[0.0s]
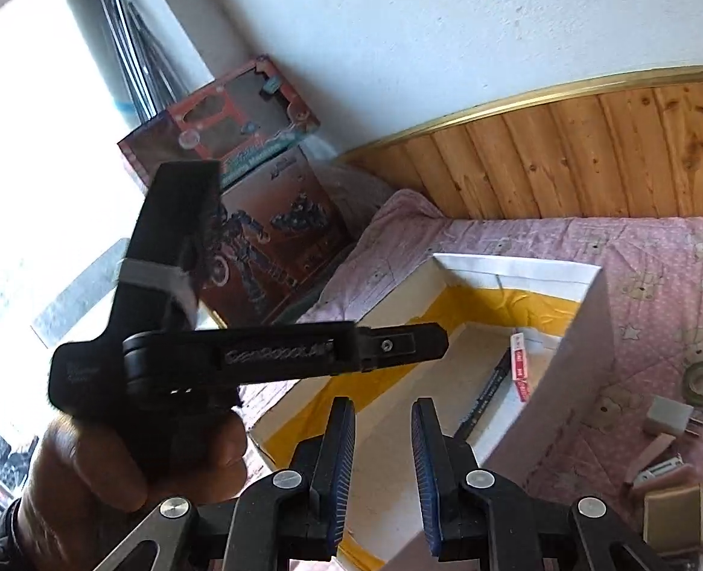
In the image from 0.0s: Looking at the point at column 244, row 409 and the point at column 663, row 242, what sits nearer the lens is the point at column 663, row 242.
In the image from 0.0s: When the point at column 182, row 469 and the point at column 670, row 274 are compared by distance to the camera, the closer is the point at column 182, row 469.
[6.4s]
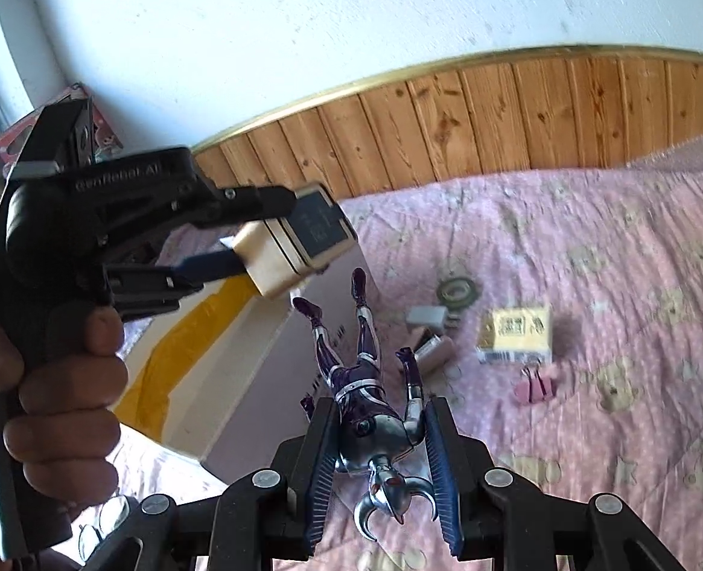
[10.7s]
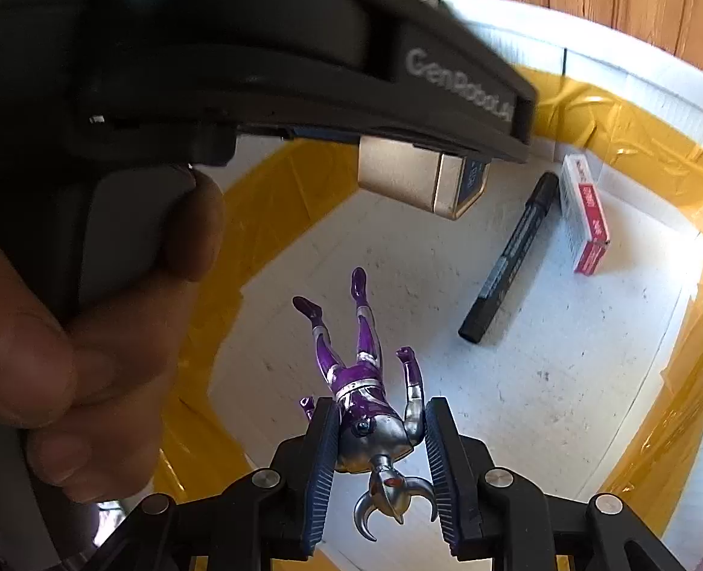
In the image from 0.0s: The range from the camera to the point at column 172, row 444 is 134 millimeters.
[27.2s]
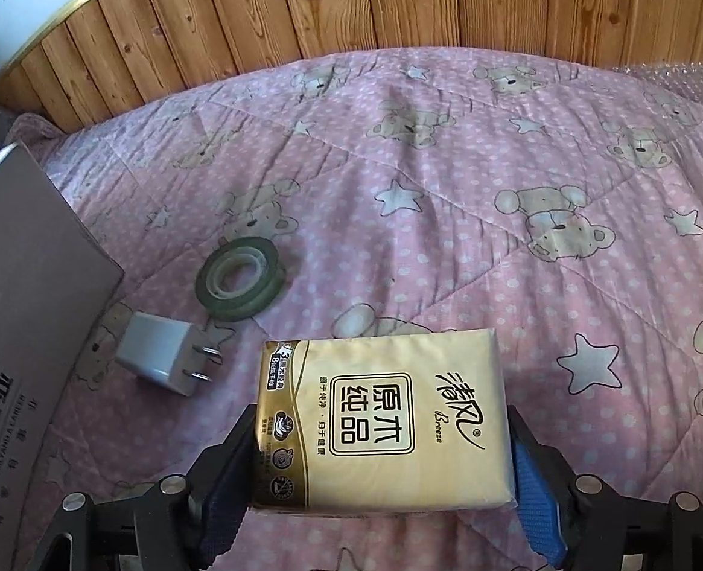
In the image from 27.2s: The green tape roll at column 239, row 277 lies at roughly 188 millimeters from the camera.
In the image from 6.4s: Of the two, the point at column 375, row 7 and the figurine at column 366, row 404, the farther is the point at column 375, row 7.
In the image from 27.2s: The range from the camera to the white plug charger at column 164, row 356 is 150 millimeters.
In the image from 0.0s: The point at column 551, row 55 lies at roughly 423 millimeters from the camera.
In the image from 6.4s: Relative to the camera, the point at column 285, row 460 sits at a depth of 88 millimeters.
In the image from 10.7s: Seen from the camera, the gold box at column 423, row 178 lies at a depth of 152 millimeters.
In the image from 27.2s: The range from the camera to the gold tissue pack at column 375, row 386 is 100 millimeters.
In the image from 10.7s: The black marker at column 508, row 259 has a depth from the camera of 205 millimeters.
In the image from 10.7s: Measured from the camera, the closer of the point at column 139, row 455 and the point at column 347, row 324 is the point at column 139, row 455.
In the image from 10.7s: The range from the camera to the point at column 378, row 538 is 166 millimeters.
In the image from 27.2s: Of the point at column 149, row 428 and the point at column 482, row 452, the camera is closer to the point at column 482, row 452.
